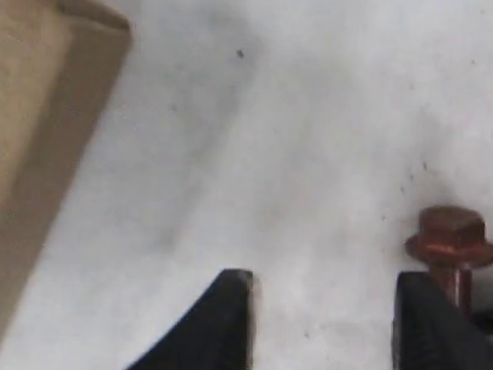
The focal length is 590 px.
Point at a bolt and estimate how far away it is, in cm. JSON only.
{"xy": [453, 239], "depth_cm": 13.3}
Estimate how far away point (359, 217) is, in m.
0.15
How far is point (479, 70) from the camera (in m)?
0.14
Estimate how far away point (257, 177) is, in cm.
14.5
